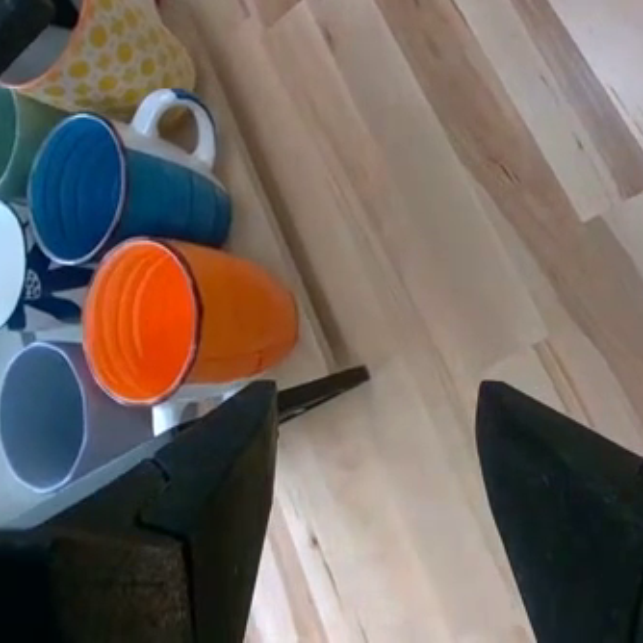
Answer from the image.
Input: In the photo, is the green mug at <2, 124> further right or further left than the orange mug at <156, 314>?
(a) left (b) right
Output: (a)
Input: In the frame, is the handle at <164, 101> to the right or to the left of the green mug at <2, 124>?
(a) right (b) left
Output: (a)
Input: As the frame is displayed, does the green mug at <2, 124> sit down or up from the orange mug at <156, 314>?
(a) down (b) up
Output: (b)
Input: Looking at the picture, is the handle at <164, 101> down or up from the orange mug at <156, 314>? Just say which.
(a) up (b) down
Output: (a)
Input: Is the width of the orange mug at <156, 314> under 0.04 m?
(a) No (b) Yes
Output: (a)
